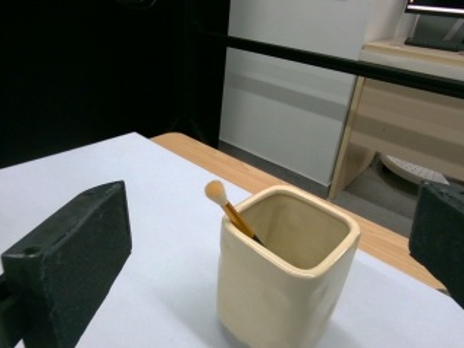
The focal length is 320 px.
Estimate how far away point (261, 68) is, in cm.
157.7
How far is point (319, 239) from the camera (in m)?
0.258
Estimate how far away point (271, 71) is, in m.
1.547
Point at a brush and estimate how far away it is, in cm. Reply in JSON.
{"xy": [215, 189], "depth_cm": 20.2}
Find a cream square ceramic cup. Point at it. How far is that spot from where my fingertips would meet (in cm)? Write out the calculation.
Where the fingertips would meet: pixel (267, 192), depth ≈ 11.2 cm
Cream square ceramic cup: pixel (280, 279), depth ≈ 18.8 cm
Ahead = object depth − fingertip depth = 18.8 − 11.2 = 7.6 cm
Right of the fingertips ≈ 1.4 cm
Down from the fingertips ≈ 5.6 cm
Straight-line distance = √(ahead² + right² + down²) = √(7.6² + 1.4² + 5.6²) = 9.5 cm
